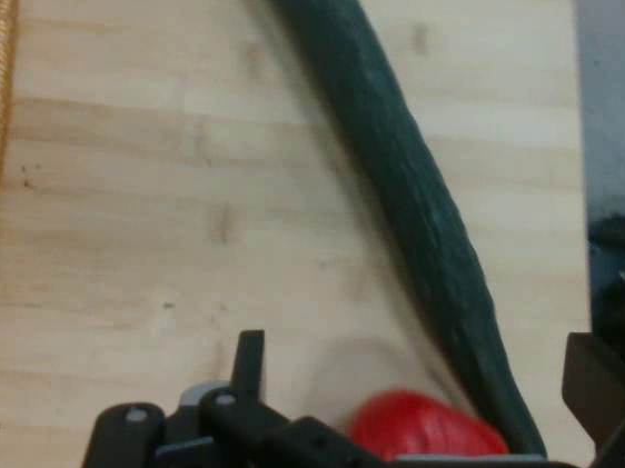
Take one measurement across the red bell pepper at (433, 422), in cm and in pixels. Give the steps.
True span ≈ 5.7 cm
Edges: (347, 427), (481, 420)
Span in the image = √((481 − 347)² + (427 − 420)²) = 134 px
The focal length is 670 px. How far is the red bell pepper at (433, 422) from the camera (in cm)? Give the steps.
Distance = focal length × true span ÷ span in the image = 670 × 5.7 ÷ 134 = 28.5 cm
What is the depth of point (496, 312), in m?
0.353
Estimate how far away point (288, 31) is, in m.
0.384
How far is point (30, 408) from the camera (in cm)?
32.2
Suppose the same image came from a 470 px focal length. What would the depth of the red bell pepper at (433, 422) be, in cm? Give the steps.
Distance = focal length × true span ÷ span in the image = 470 × 5.7 ÷ 134 = 20.0 cm
